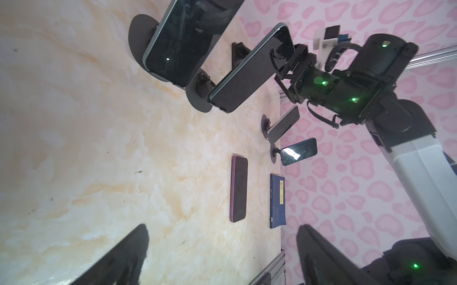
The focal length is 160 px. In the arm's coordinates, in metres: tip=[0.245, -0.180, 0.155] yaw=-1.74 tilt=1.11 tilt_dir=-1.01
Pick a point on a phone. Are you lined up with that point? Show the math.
Phone: at (273, 51)
Going straight down, the gripper lands at: (106, 207)
Gap right in the picture ≈ 0.134 m
Gap up in the picture ≈ 0.198 m
Picture right, in the arm's axes = (cos(yaw), sin(yaw)) = (cos(-1.74), sin(-1.74)) = (-0.168, -0.986)
Picture up, in the arm's axes = (-sin(yaw), cos(yaw)) = (0.986, -0.168)
Move = gap right × picture right + gap up × picture up = 0.134 × (-0.168, -0.986) + 0.198 × (0.986, -0.168) = (0.173, -0.165) m
Target = tip + move = (0.245, -0.180) + (0.173, -0.165) = (0.418, -0.345) m
Length of the move = √(0.173² + (-0.165)²) = 0.239 m
Lined up (within 0.02 m)? 0.239 ≥ 0.02, so no
